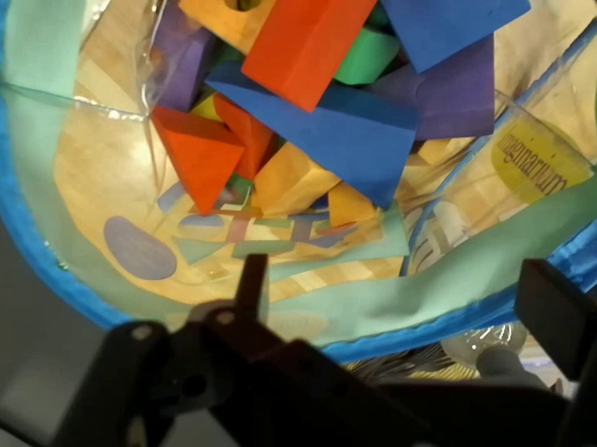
**0.84 inches: is the orange block @ (289, 180) wider than that?**
yes

**the depth at the blue block @ (336, 143)?**
12.2 inches, roughly.

**How far does the orange block @ (289, 180) lie from the point of view of this shot?**
Approximately 13.9 inches.

